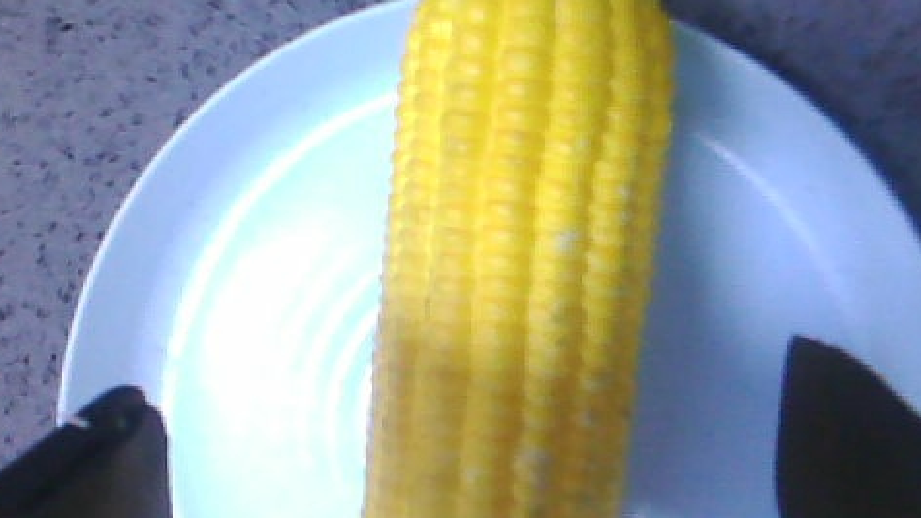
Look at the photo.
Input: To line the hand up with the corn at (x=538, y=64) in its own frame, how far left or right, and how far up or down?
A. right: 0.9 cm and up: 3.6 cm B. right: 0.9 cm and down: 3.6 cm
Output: A.
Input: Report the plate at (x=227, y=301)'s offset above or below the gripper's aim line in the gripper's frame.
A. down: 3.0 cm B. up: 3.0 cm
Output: A.
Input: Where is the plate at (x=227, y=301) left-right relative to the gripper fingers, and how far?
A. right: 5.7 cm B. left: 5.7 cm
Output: B.
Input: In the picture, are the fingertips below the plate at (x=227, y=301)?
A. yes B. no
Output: A.
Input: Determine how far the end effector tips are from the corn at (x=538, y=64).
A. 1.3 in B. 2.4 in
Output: B.
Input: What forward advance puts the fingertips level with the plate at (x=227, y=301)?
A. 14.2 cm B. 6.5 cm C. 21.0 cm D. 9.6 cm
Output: D.
